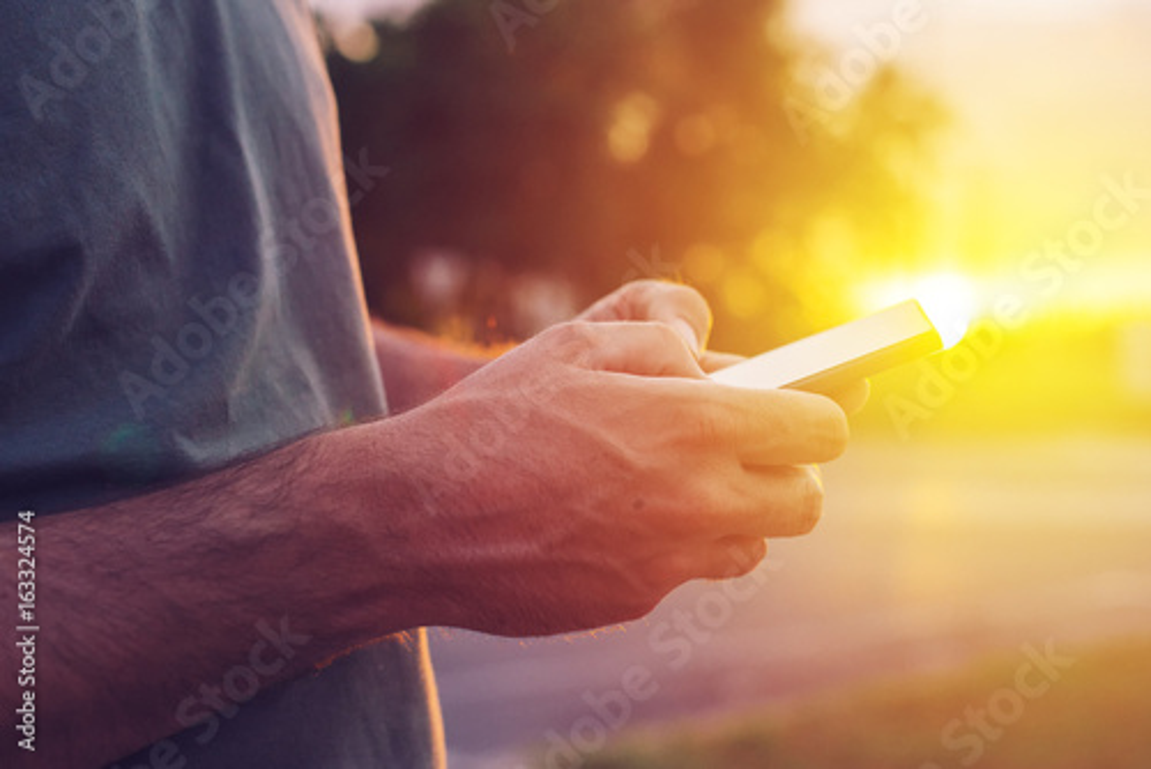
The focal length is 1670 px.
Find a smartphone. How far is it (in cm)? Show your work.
Pixel: (841, 353)
Opposite edges: (714, 381), (933, 328)
Apparent size = √((933 − 714)² + (381 − 328)²) = 225 px
Real size ≈ 7.5 cm
Distance = focal length × real size ÷ apparent size = 1670 × 7.5 ÷ 225 = 55.7 cm
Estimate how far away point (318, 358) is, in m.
0.621
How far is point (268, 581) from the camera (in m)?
0.493
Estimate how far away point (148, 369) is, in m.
0.534
